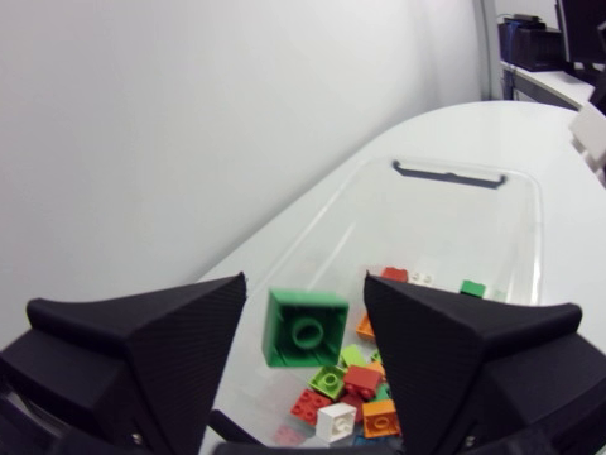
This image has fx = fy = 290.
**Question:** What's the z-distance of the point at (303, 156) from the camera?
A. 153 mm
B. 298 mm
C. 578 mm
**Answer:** C.

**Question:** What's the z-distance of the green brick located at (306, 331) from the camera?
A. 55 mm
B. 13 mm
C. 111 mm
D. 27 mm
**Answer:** C.

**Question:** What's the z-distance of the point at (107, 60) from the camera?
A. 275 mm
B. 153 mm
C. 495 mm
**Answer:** A.

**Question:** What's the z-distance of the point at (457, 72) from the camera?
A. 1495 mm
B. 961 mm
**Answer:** B.

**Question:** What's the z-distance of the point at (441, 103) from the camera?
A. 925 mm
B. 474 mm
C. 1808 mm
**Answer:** A.

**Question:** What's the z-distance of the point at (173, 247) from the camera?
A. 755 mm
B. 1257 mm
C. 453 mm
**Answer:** C.

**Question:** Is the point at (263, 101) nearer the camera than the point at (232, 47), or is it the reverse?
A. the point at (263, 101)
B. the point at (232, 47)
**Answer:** B.

